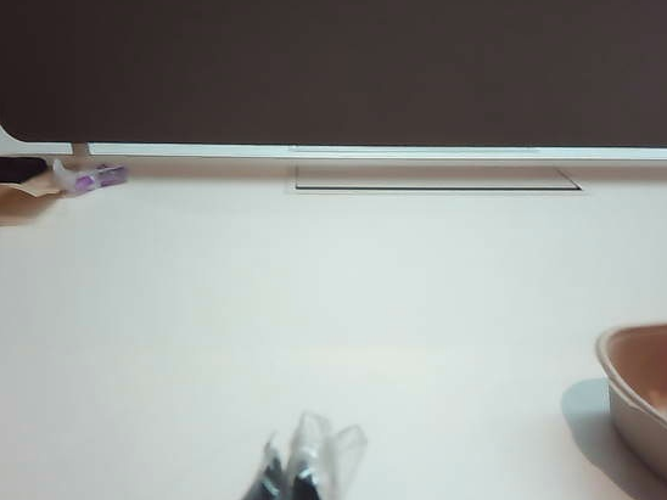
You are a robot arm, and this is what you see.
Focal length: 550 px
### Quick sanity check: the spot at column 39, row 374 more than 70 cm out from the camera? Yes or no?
No

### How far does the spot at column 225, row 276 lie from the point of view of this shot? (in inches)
Approx. 19.6 in

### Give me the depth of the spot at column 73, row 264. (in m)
Approx. 0.517 m

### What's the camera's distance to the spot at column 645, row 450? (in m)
Approx. 0.297 m

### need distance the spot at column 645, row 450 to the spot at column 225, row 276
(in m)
Approx. 0.345 m

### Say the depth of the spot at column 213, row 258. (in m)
Approx. 0.531 m

